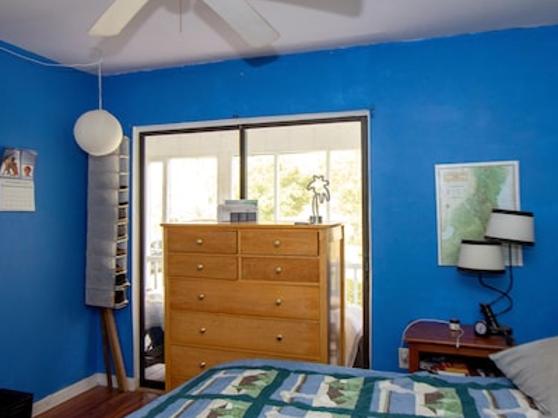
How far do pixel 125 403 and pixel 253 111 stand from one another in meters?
2.33

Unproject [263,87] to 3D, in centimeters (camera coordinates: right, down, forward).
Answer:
(-11, -88, 329)

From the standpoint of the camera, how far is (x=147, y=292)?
3662 millimetres

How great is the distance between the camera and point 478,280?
2.80 meters

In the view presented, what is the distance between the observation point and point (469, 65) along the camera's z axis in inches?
112

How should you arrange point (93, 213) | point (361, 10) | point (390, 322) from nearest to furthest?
point (361, 10)
point (390, 322)
point (93, 213)

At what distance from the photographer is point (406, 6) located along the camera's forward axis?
2458 millimetres

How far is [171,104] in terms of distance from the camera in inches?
139

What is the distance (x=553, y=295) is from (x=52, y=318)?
332 centimetres

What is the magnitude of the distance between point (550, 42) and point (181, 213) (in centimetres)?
274

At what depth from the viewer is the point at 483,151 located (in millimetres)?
2816

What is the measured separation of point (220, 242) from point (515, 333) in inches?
74.4

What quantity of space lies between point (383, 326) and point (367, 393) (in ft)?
3.85

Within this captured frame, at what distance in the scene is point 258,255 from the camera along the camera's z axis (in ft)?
9.39

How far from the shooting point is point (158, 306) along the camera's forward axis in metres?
3.65

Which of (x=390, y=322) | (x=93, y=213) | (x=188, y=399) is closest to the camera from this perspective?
(x=188, y=399)

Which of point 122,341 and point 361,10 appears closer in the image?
point 361,10

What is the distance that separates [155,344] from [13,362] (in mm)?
1047

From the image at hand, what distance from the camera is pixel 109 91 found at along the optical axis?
368cm

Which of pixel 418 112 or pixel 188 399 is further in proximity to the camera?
pixel 418 112

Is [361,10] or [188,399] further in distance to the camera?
[361,10]

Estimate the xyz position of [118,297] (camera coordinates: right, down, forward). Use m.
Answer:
(-1.23, 0.67, 3.44)

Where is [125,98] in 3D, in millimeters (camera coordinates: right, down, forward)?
(-1234, -884, 3641)
